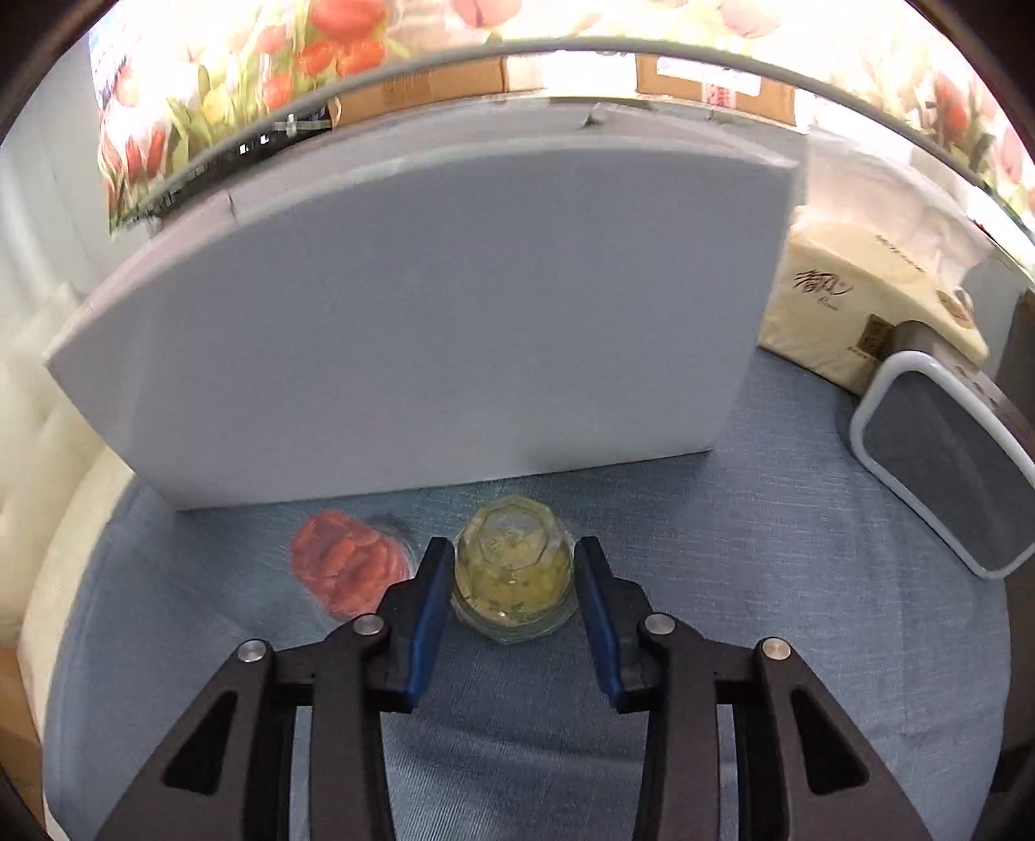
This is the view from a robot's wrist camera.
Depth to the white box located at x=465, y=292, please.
9.4 centimeters
